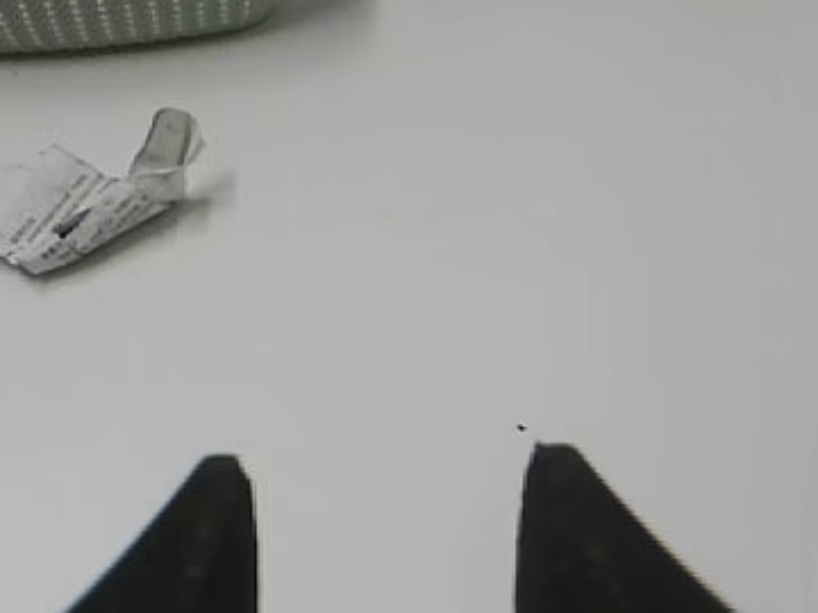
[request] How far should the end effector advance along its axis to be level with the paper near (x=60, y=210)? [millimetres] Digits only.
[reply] 310
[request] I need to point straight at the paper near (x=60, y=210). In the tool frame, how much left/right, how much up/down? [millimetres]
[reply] left: 122 / down: 71
